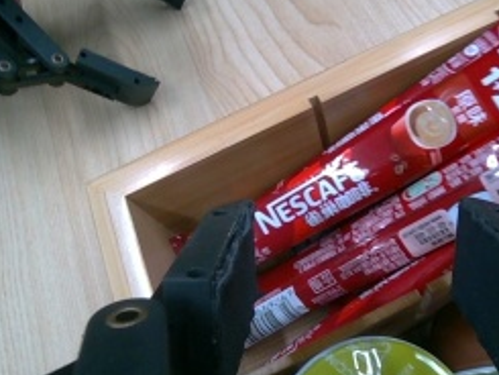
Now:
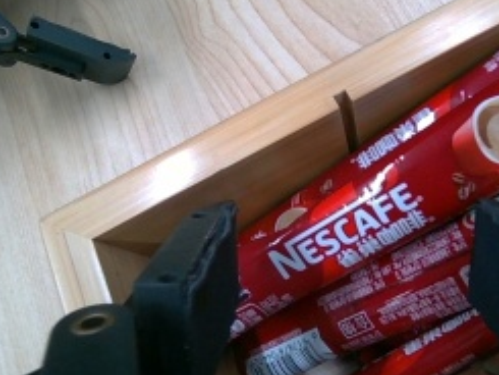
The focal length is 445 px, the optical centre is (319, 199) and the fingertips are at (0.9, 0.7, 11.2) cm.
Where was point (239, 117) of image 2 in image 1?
[235, 114]
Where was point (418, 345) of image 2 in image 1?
[370, 292]
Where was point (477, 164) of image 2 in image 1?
[408, 148]
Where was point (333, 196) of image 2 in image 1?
[305, 171]
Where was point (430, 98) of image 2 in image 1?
[383, 106]
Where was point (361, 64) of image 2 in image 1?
[328, 78]
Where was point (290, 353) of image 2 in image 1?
[271, 309]
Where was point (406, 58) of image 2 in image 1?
[361, 74]
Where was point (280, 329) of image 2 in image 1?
[263, 288]
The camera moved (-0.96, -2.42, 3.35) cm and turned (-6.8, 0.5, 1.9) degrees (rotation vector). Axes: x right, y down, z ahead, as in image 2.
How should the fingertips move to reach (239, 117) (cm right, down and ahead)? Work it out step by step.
Match in image 1: (235, 114)
Lens distortion: small
With the camera's turn undone = (235, 114) rotated by (6.8, -0.5, -1.9) degrees = (225, 61)
Disparity in y = 61 - 117 = -56 px
Pixels from centre = 61 - 199 = -138 px
Depth = (focal length × move down - pixels from centre × move ahead) / disparity = (445 × (-2.42) - (-138) × 3.35) / (-56) = (-1076.9 - (-462.3)) / (-56) = -614.6 / (-56) = 11.0 cm
Right of the camera = (x - centre x) × depth / focal length = (239 - 319) × 11.0 / 445 = -2.0 cm
Down from the camera = (y - centre y) × depth / focal length = (117 - 199) × 11.0 / 445 = -2.0 cm
From the fingertips = (right, down, depth) - fingertips = (-2.0, -2.0, 11.0) - (0.9, 0.7, 11.2) = (-2.9, -2.7, -0.2) cm
Between the fingers? no
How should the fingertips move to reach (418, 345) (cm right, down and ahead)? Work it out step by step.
Match in image 1: (370, 292)
Lens distortion: small
With the camera's turn undone = (370, 292) rotated by (6.8, -0.5, -1.9) degrees = (367, 236)
Disparity in y = 236 - 345 = -109 px
Pixels from centre = 236 - 199 = 37 px
Depth = (focal length × move down - pixels from centre × move ahead) / disparity = (445 × (-2.42) - 37 × 3.35) / (-109) = (-1076.9 - 123.95) / (-109) = -1200.85 / (-109) = 11.0 cm
Right of the camera = (x - centre x) × depth / focal length = (418 - 319) × 11.0 / 445 = 2.4 cm
Down from the camera = (y - centre y) × depth / focal length = (345 - 199) × 11.0 / 445 = 3.6 cm
From the fingertips = (right, down, depth) - fingertips = (2.4, 3.6, 11.0) - (0.9, 0.7, 11.2) = (1.5, 2.9, -0.2) cm
Between the fingers? no
